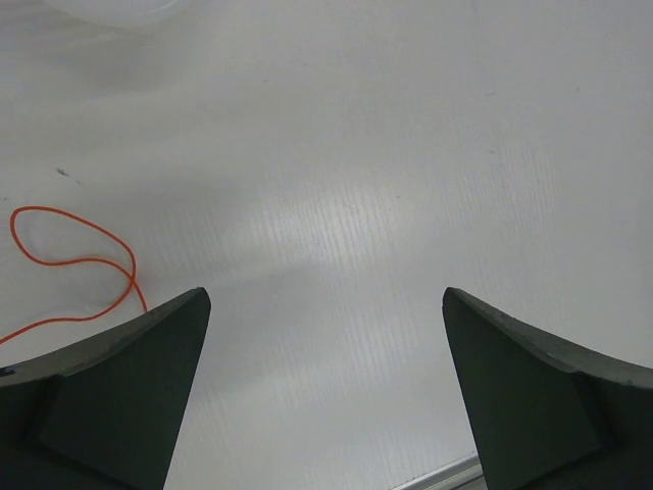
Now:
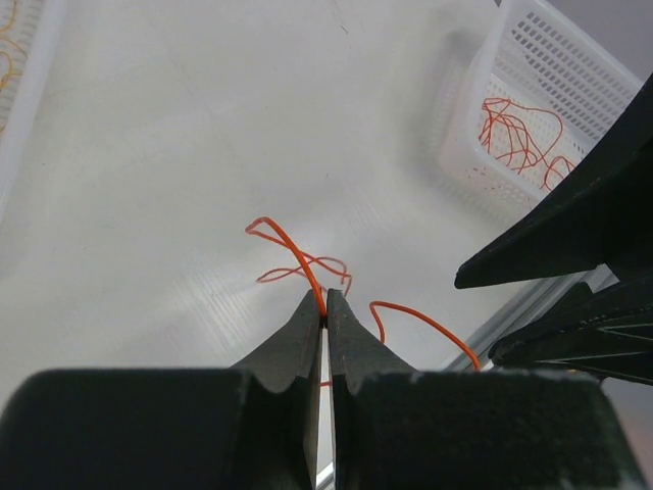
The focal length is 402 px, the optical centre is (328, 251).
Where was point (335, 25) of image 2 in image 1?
out of view
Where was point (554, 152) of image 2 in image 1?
out of view
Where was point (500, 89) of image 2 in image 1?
out of view
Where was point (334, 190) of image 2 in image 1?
[582, 112]
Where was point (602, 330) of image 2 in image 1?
moved
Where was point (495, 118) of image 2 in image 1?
out of view
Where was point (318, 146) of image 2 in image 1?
[582, 44]
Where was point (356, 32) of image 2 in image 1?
out of view
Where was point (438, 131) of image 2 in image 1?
out of view
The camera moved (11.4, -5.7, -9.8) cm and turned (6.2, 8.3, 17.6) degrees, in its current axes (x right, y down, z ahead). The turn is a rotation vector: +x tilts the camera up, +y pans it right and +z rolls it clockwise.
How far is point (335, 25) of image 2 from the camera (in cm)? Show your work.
In image 1: out of view, so can't triangulate
Estimated depth ≈ 49.8 cm
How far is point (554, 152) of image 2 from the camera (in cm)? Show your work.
In image 1: out of view, so can't triangulate
Estimated depth ≈ 60.5 cm
